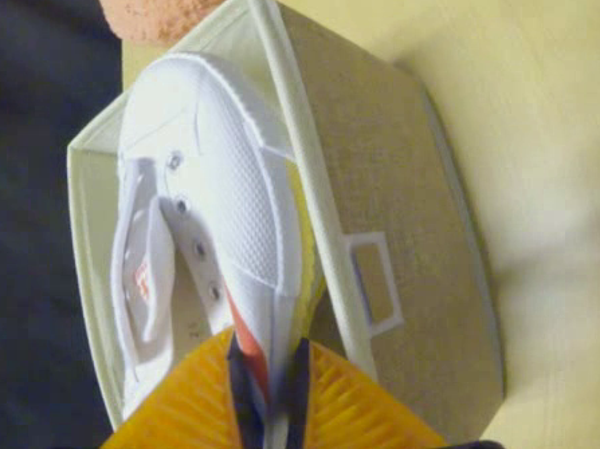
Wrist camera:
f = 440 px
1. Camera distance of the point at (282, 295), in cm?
About 13.1 cm
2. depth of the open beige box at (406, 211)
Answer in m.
About 0.197 m
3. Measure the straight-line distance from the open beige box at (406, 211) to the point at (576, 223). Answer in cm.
About 13.2 cm
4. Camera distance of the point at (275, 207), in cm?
About 13.2 cm
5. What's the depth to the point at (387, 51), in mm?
About 309 mm
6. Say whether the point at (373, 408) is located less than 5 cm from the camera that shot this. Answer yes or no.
No
